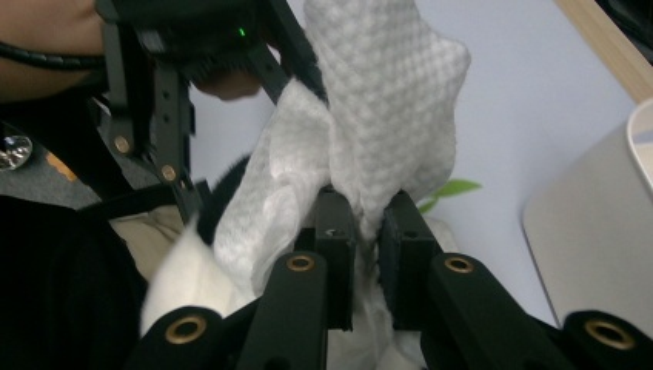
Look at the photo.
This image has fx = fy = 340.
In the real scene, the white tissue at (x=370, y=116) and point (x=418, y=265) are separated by 0.036 m, point to point.
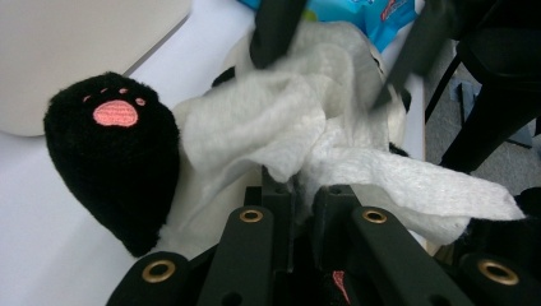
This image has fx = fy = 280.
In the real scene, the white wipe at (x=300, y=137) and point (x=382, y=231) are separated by 0.044 m, point to point.
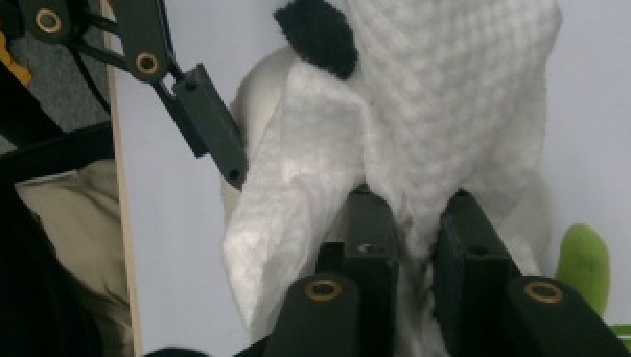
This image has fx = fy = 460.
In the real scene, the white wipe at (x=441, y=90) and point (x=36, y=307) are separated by 0.359 m, point to point.
